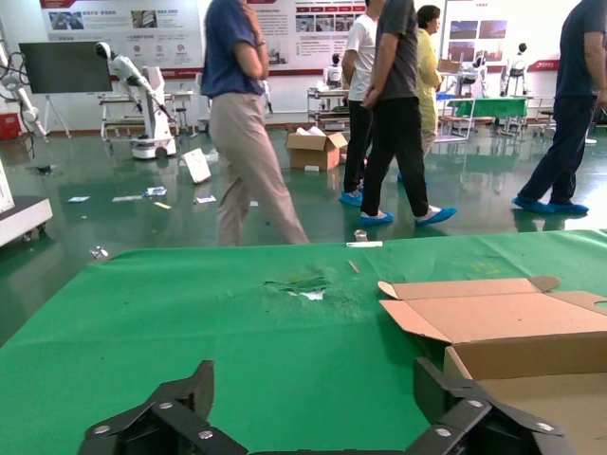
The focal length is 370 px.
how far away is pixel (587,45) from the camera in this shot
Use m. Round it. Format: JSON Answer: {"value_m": 2.0}
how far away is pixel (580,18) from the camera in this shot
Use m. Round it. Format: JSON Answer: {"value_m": 2.0}
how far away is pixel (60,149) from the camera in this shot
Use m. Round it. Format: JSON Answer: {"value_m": 4.9}
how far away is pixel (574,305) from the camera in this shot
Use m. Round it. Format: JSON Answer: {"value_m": 0.5}
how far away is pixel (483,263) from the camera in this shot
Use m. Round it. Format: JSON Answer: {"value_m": 0.7}
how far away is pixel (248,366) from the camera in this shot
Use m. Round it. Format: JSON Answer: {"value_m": 0.4}
